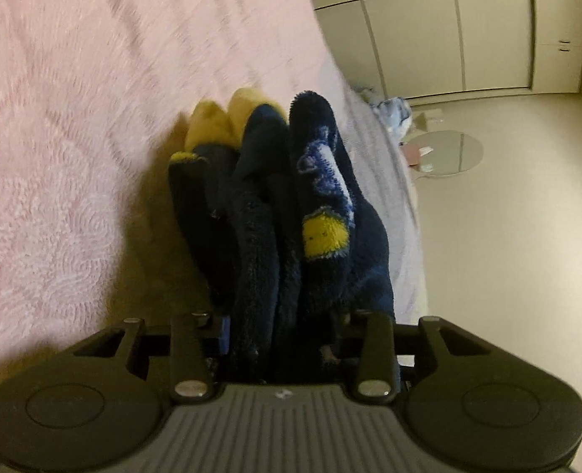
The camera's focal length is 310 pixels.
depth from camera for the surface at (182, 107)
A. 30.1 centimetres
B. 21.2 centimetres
B. 21.2 centimetres
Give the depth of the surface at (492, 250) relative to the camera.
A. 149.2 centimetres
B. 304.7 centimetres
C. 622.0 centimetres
A. 149.2 centimetres
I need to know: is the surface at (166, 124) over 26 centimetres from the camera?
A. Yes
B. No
B. No
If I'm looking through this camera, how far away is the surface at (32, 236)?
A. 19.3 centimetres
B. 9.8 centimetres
B. 9.8 centimetres
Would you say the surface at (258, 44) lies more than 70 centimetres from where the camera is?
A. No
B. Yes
A. No
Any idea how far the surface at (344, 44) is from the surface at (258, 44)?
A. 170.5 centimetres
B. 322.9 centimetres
A. 170.5 centimetres
